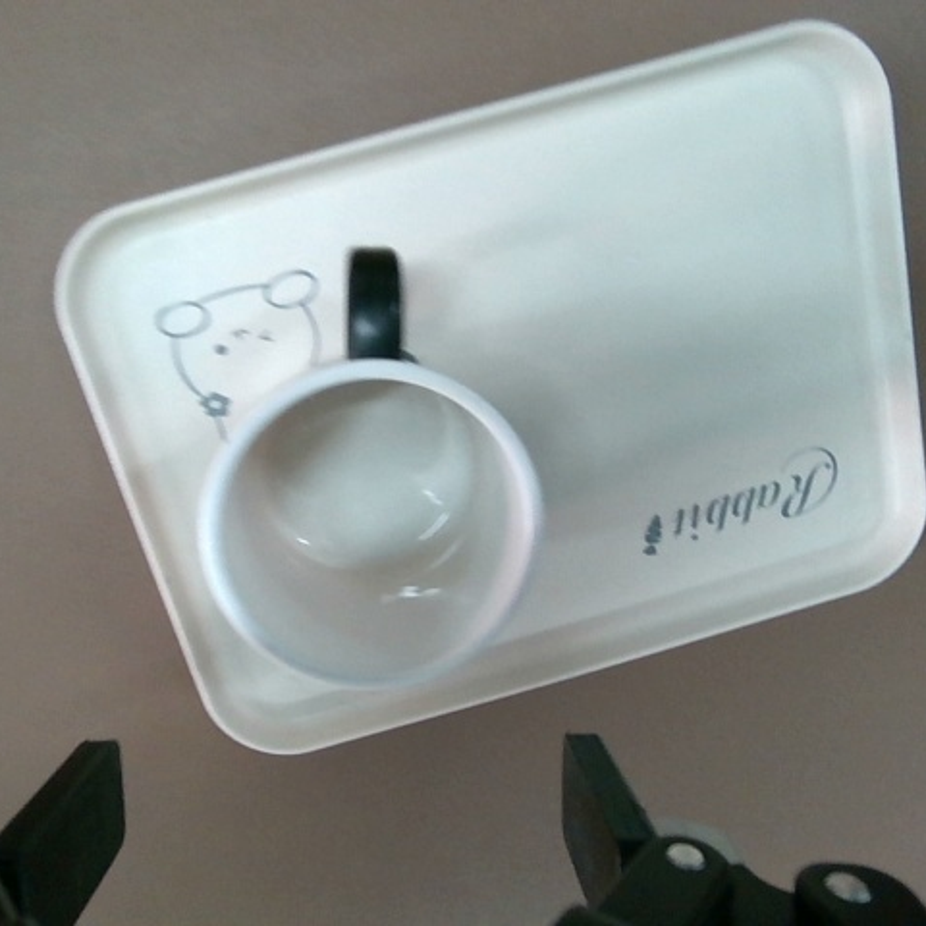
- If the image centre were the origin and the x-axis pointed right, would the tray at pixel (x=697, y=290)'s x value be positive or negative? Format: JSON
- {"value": "positive"}
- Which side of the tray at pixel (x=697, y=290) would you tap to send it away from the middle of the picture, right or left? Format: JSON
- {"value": "left"}
